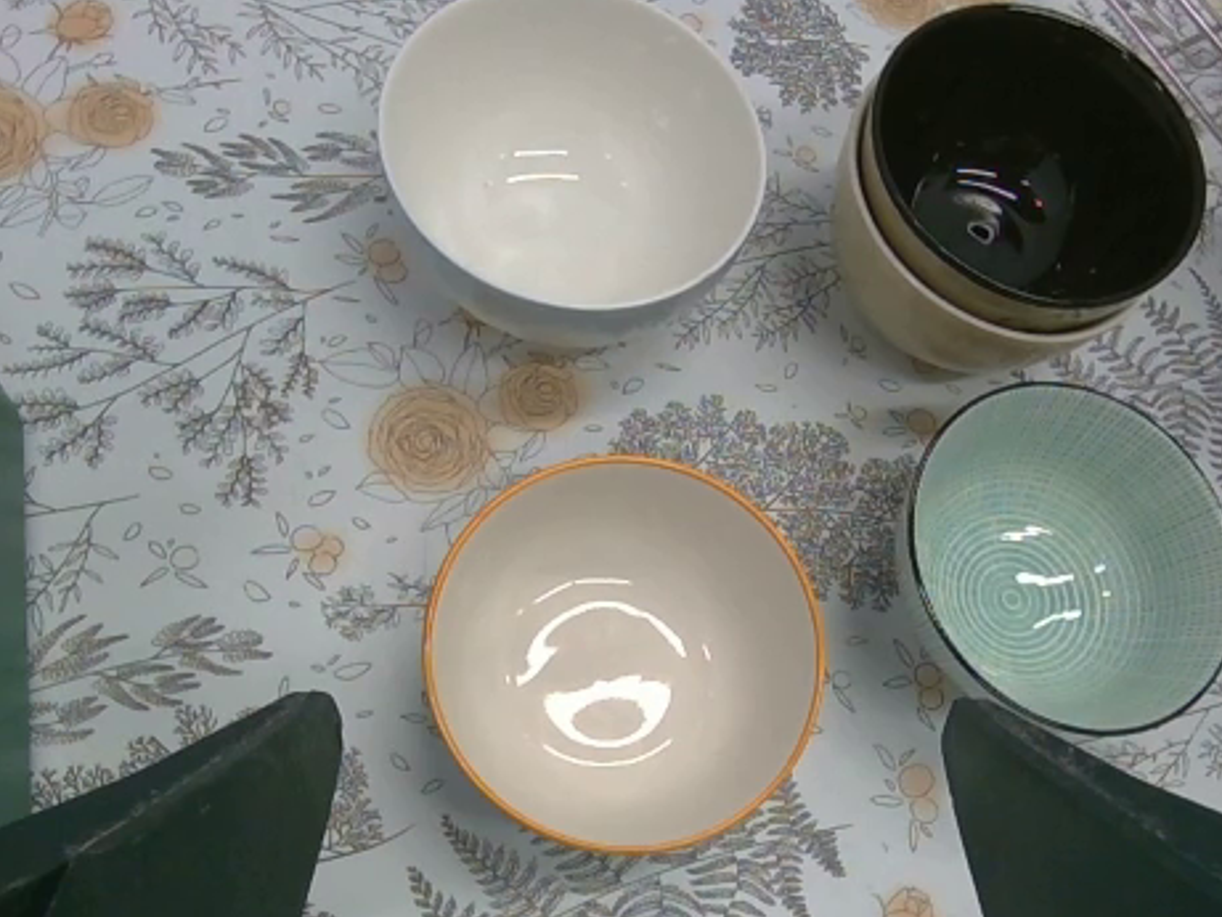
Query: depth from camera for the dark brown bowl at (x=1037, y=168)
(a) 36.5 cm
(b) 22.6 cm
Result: (a) 36.5 cm
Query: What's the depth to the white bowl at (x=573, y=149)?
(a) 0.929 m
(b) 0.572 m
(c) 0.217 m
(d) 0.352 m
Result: (d) 0.352 m
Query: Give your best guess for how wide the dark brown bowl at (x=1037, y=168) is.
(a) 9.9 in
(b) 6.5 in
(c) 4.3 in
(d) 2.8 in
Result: (c) 4.3 in
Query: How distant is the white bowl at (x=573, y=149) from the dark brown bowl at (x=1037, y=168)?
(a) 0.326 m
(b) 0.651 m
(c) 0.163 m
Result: (c) 0.163 m
